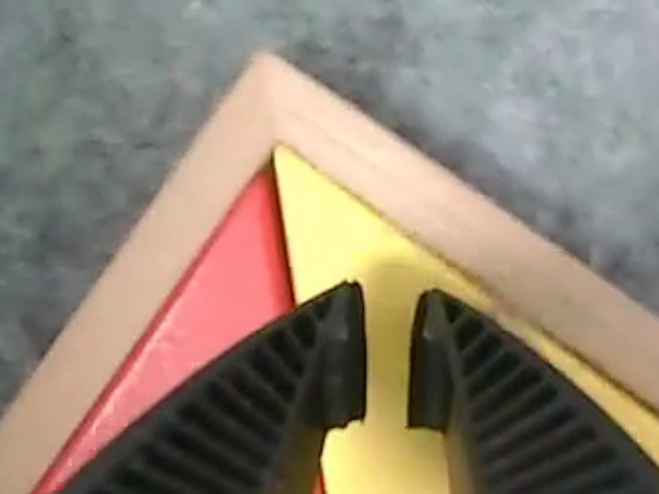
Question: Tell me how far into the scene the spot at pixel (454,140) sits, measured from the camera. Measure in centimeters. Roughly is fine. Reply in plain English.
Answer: The spot at pixel (454,140) sits about 14 cm away.

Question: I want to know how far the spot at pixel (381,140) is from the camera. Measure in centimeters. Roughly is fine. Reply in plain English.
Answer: About 13 cm from the camera.

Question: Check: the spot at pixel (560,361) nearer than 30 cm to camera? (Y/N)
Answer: Y

